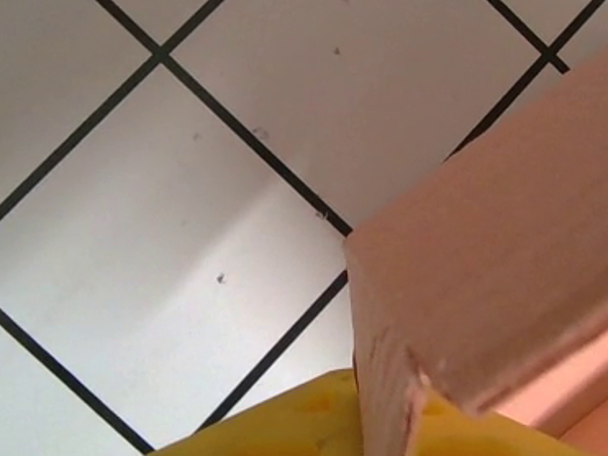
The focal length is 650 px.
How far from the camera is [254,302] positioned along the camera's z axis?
0.229m

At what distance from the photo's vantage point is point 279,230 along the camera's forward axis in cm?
22.9

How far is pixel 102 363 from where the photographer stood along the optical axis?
0.227 m

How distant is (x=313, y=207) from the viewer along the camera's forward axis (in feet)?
0.752

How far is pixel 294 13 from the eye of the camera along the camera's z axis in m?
0.227

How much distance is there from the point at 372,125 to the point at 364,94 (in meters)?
0.012

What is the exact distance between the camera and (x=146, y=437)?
0.228 m

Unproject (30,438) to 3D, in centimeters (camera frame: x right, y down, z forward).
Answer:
(-9.0, 6.9, 22.7)

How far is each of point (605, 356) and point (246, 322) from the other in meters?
0.129

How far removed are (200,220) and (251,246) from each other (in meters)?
0.020

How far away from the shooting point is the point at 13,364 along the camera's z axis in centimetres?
22.6

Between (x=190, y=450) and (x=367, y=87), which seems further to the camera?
(x=367, y=87)

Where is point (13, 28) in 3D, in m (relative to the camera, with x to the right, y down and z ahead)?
(-0.099, -0.068, 0.223)

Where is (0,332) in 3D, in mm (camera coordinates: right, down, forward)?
(-100, 34, 226)

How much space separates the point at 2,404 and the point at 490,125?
7.57 inches

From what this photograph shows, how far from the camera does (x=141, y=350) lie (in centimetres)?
22.8

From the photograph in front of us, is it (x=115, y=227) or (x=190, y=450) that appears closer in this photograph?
(x=190, y=450)

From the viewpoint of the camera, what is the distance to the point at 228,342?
0.229m

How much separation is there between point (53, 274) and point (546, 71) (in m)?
0.189

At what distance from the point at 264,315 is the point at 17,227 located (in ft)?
0.289
